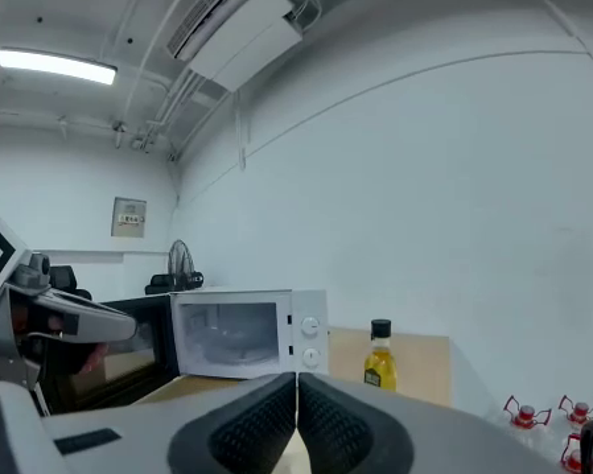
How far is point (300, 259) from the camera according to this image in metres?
1.244

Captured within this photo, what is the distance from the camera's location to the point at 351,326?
0.959m

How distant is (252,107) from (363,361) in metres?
2.264

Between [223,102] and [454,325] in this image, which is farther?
[223,102]

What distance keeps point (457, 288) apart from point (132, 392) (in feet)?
3.721

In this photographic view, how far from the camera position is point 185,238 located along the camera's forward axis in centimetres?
249.0

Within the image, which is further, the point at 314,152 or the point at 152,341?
the point at 314,152

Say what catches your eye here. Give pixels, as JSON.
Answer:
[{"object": "microwave", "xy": [242, 330]}, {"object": "cup", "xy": [285, 468]}]

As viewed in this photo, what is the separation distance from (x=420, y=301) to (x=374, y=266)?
0.279m

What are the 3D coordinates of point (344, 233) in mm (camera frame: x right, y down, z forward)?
(260, -25, 1081)

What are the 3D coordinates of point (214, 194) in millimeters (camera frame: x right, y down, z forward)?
(-876, -471, 2086)

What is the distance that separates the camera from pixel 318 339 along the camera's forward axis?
1.314 feet

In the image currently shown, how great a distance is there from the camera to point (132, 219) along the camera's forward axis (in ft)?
7.714

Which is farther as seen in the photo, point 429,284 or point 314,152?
point 314,152

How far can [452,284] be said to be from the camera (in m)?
0.702

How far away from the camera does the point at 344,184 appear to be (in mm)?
1122

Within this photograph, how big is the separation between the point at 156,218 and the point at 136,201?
0.375 meters

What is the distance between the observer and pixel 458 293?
0.677 meters
